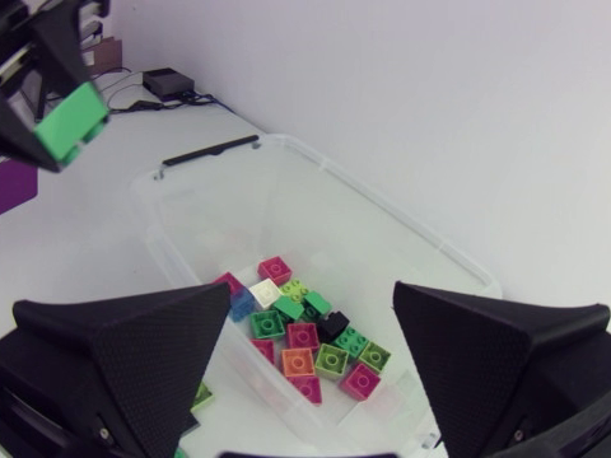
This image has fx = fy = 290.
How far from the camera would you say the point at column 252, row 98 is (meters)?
0.705
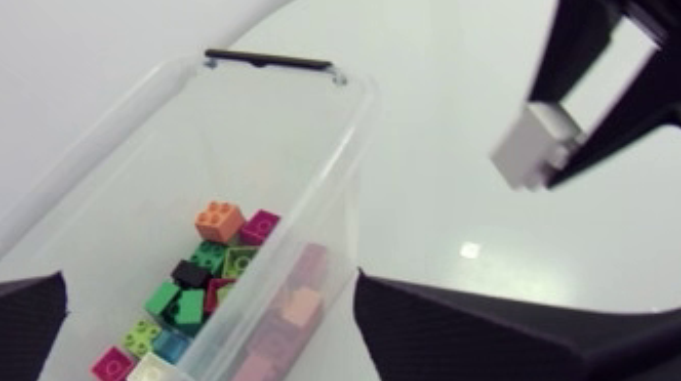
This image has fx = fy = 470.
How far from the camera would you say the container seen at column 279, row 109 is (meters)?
0.340
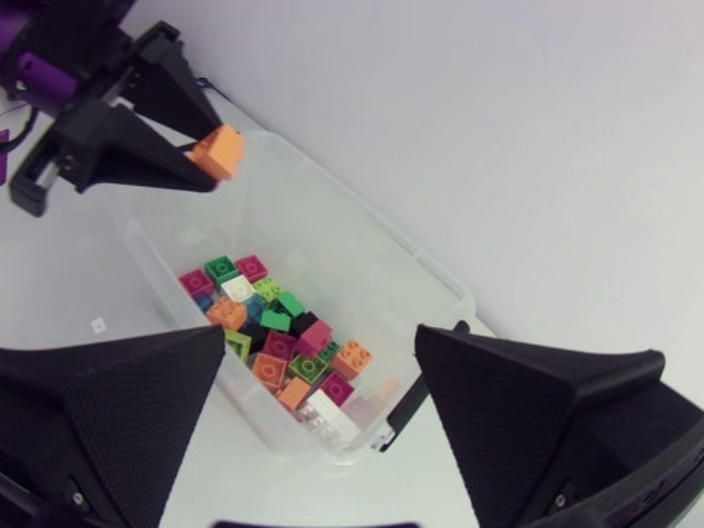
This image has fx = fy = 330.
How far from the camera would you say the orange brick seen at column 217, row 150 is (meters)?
0.168
